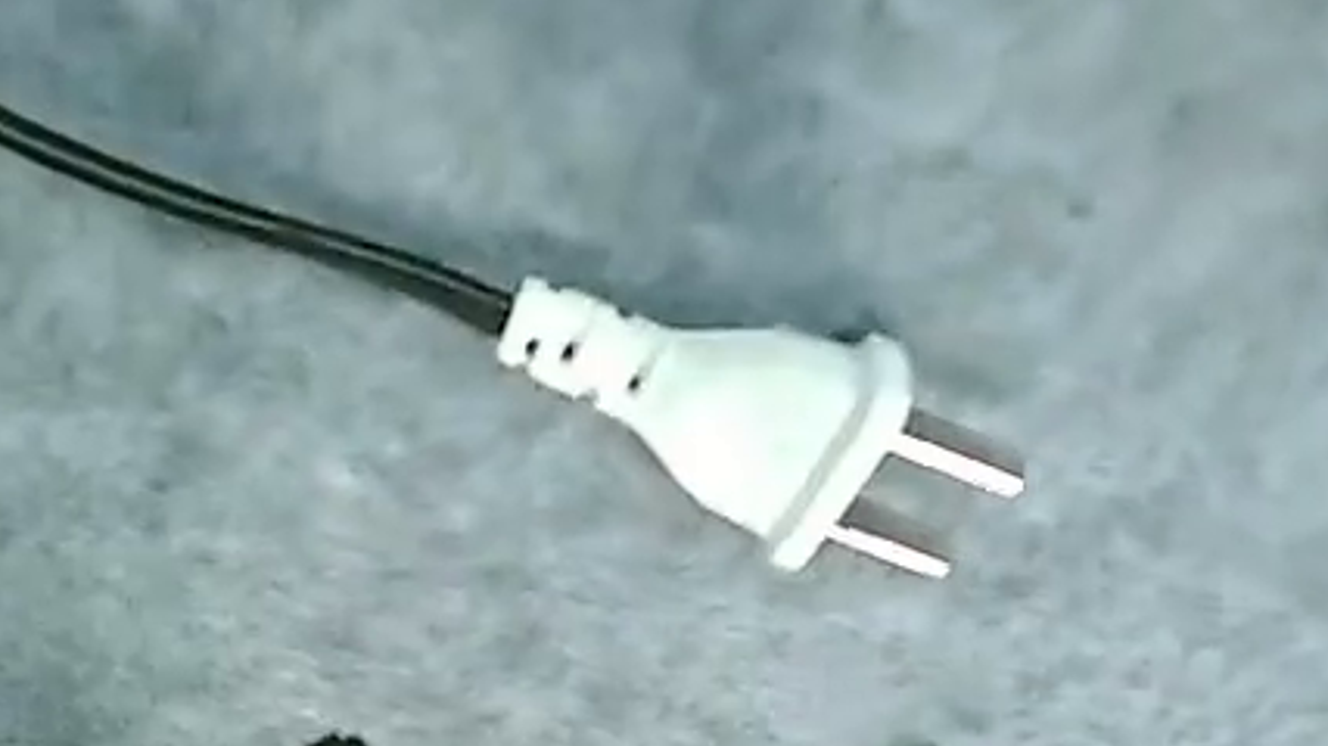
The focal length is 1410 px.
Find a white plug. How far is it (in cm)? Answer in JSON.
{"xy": [769, 424], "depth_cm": 13.9}
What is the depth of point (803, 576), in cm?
16.5
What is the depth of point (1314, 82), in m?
0.125
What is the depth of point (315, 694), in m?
0.189
